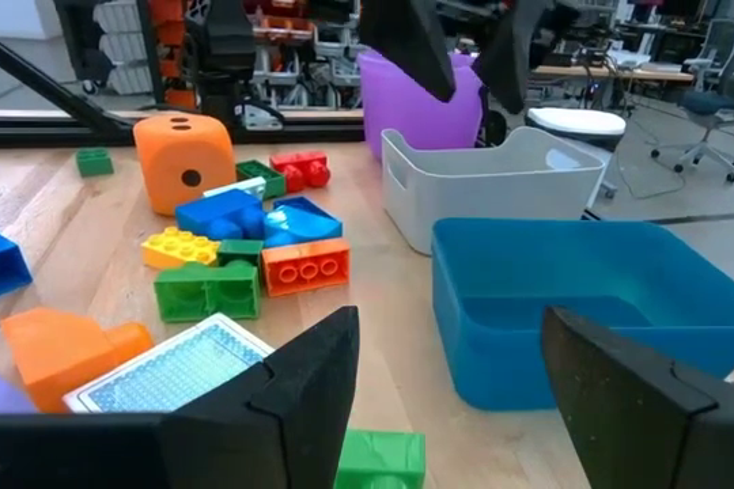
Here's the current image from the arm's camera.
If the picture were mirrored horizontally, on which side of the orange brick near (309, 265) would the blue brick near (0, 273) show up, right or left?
right
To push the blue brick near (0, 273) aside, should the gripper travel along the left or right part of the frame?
left
